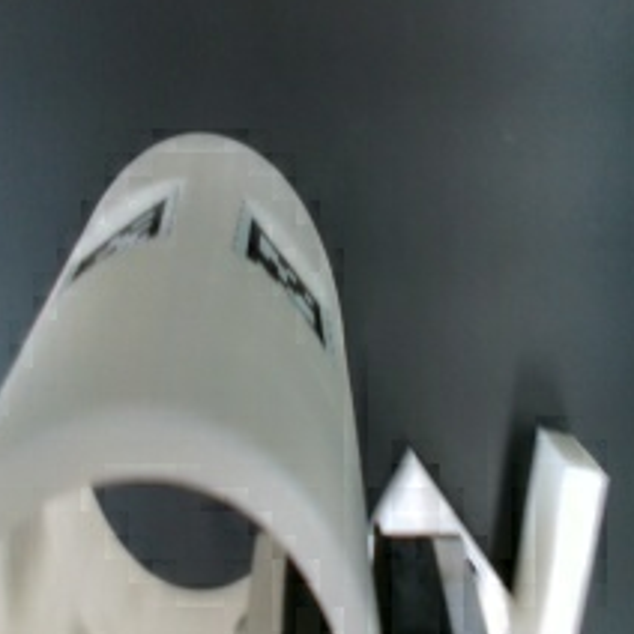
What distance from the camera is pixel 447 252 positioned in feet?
0.84

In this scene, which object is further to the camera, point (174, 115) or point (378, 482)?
point (378, 482)

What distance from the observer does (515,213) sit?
25.5cm

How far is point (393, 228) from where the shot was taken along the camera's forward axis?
0.25 meters

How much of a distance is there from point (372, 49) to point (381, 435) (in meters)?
0.12

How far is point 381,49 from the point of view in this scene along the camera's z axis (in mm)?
239

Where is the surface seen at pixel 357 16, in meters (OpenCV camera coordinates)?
(0.020, -0.085, 0.236)

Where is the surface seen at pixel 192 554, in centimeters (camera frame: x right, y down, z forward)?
(-7.1, 7.6, 27.1)

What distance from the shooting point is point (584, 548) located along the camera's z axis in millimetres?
250

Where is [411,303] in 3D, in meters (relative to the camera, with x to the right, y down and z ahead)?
(0.052, -0.004, 0.258)

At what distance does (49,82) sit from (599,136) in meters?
0.28

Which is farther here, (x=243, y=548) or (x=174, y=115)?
(x=243, y=548)

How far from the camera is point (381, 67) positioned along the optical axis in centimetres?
24.0

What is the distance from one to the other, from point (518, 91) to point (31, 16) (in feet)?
0.80

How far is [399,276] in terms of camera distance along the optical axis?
256 millimetres

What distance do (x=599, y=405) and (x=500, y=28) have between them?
5.35 inches

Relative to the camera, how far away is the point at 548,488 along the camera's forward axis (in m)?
0.26

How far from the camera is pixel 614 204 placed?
0.843ft

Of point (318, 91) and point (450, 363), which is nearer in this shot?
point (318, 91)

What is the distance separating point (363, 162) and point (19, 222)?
175mm

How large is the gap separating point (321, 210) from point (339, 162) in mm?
17
